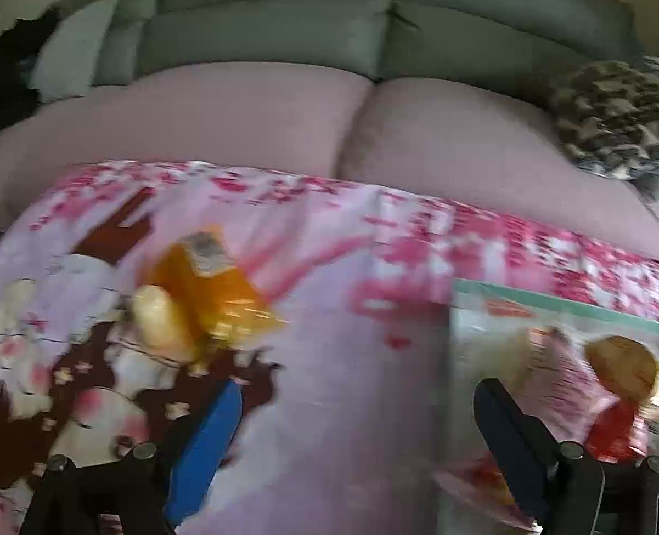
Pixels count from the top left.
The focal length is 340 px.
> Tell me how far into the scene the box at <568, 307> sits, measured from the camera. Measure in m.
0.214 m.
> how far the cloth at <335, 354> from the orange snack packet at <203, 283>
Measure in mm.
96 mm.
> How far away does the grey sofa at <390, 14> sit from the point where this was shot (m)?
0.716 m.
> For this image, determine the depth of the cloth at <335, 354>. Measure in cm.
21.6 cm.
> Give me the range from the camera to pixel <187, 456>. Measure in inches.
2.8 in.
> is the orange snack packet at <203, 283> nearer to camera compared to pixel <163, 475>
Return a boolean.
False
